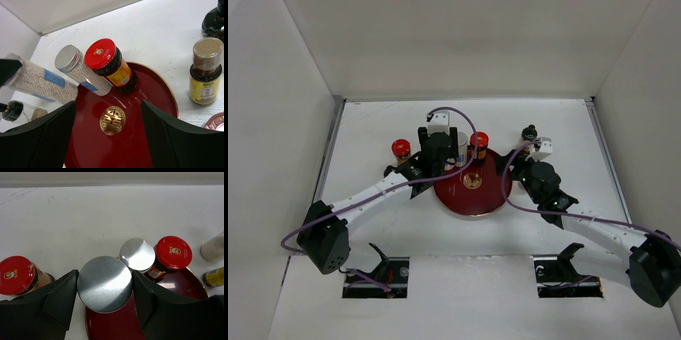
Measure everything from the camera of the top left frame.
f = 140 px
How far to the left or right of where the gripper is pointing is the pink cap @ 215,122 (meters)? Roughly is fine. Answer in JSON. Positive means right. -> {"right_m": 0.12}
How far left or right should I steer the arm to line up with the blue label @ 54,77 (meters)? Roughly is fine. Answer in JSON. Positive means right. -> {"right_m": -0.11}
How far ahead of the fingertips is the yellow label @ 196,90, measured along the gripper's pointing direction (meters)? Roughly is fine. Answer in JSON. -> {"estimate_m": 0.05}
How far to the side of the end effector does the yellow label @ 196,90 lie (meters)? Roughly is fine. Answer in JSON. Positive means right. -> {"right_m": 0.14}
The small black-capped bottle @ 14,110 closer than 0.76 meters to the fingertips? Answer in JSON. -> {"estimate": true}
